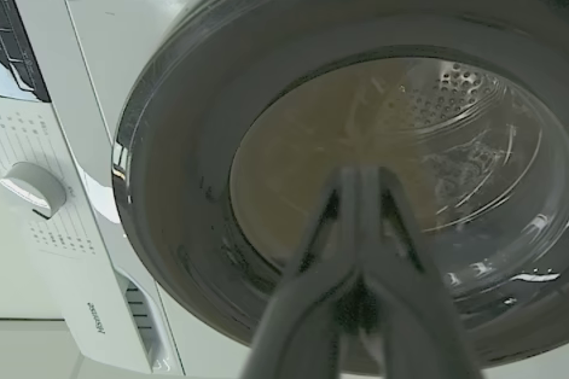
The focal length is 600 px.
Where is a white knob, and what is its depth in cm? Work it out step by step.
Pixel: (32, 182)
Opposite edges: (11, 168), (60, 208)
Apparent span = sqrt((60 - 11)^2 + (208 - 168)^2) = 63 px
Physical span ≈ 5.3 cm
Depth = focal length * physical span / apparent span = 600 * 5.3 / 63 = 50.5 cm
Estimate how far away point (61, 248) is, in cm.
59.3
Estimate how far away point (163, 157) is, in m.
0.456
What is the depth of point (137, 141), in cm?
43.8
